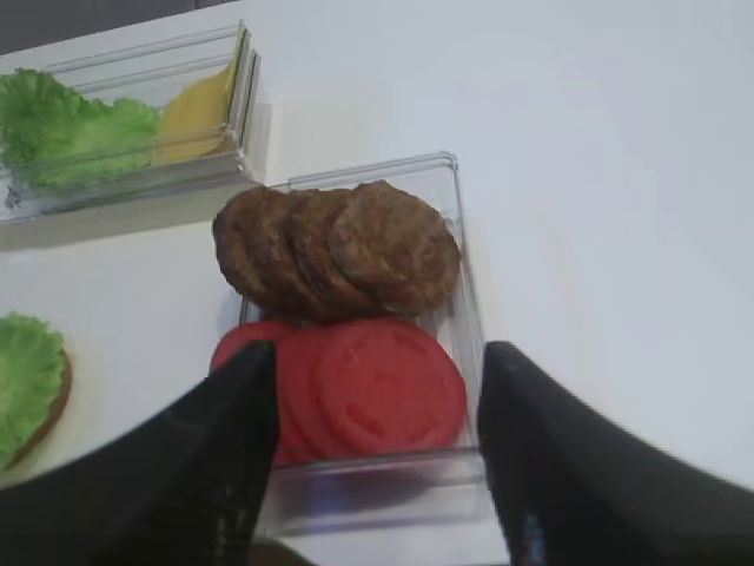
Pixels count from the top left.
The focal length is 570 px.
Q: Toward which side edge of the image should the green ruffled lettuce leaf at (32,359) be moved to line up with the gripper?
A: Right
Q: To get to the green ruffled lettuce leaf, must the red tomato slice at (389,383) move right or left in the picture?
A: Left
